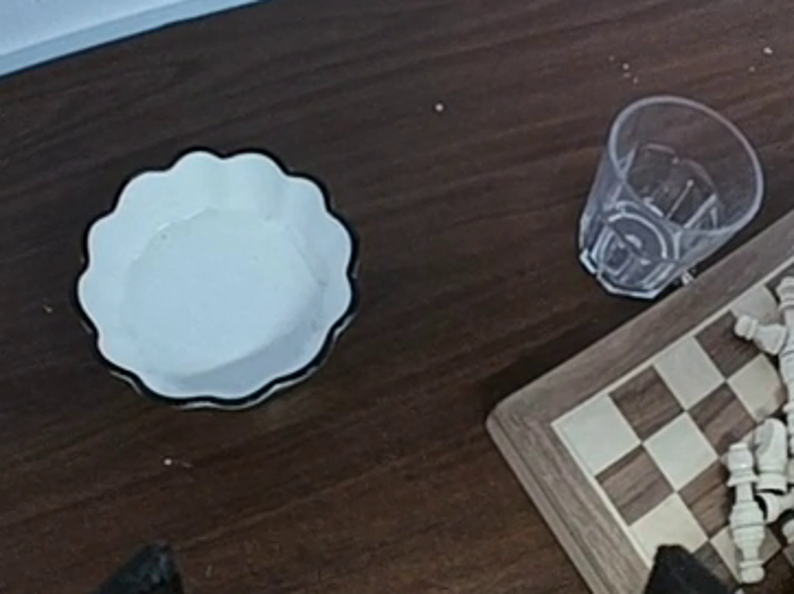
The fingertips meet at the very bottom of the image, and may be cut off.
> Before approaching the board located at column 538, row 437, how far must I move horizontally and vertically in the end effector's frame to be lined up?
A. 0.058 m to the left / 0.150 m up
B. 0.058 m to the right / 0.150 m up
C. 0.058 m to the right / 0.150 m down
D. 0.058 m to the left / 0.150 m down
C
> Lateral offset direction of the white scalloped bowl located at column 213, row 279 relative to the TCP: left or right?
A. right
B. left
B
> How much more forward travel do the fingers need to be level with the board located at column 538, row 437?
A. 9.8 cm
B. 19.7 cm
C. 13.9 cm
B
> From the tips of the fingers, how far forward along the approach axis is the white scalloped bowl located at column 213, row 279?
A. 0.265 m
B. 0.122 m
A
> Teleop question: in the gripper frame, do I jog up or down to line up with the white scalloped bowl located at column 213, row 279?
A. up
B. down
B
